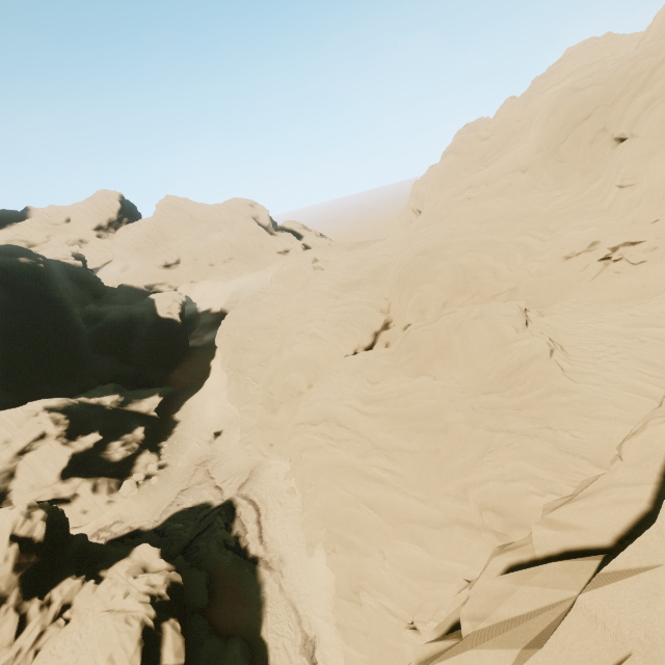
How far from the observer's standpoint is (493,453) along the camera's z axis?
14.5 m

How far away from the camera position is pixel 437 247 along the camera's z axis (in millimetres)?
25859

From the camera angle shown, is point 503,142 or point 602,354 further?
point 503,142

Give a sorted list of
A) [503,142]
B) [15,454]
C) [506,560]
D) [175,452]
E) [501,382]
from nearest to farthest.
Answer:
[506,560] → [501,382] → [503,142] → [15,454] → [175,452]

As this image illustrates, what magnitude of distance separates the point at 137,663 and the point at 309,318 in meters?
25.2

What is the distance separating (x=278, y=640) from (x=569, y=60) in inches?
2059

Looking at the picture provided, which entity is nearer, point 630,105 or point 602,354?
point 602,354

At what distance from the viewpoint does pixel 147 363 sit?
181 ft

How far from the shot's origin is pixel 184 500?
3238 centimetres

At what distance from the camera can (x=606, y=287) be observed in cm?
2025

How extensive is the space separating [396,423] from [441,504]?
16.0 feet

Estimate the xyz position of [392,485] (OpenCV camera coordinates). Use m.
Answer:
(3.33, 8.55, 18.55)

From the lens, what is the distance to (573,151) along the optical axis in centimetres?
2273

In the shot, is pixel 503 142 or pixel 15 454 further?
pixel 15 454

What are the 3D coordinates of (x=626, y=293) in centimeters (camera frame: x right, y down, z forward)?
(1719, -228, 1947)

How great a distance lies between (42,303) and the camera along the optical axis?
45.7 metres

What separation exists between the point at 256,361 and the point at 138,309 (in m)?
32.4

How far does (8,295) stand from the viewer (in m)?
43.3

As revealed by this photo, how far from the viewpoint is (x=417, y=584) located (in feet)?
52.6

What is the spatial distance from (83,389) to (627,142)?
2458 inches

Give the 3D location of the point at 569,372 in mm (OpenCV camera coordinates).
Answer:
(10421, 1756, 14594)

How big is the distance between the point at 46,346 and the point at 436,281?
50330mm

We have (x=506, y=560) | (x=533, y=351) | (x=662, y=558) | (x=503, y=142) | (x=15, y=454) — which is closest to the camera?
(x=662, y=558)
